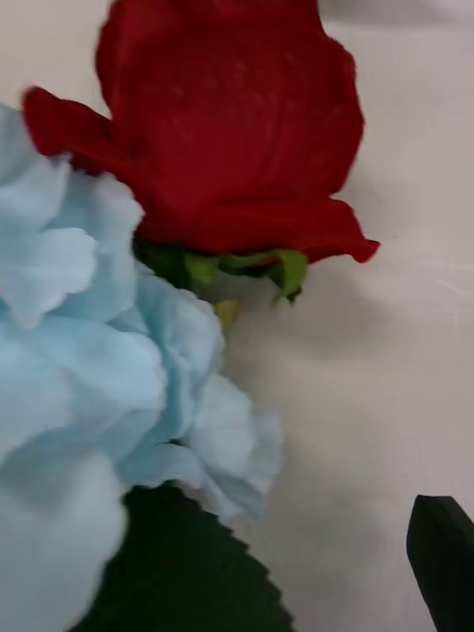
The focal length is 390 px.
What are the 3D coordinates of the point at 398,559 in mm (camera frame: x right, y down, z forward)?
(49, 72, 114)

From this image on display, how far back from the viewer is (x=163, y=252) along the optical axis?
4.01 inches

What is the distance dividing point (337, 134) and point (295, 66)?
1.7 centimetres

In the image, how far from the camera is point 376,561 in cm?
11.4

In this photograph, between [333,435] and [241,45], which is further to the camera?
[333,435]

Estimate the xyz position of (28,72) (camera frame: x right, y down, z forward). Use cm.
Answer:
(-8.2, -9.8, 15.4)

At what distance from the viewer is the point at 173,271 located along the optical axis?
0.104 meters

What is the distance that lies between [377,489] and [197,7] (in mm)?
133

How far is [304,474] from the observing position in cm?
12.0

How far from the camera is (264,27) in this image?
79mm

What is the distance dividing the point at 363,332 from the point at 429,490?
51mm

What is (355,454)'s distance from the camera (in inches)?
4.70

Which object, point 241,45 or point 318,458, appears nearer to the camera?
point 241,45

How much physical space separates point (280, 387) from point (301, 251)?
0.049 m

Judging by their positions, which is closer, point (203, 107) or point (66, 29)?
point (203, 107)

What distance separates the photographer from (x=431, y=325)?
12.2 cm

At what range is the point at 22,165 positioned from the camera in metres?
0.074

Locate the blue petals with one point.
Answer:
[94, 395]
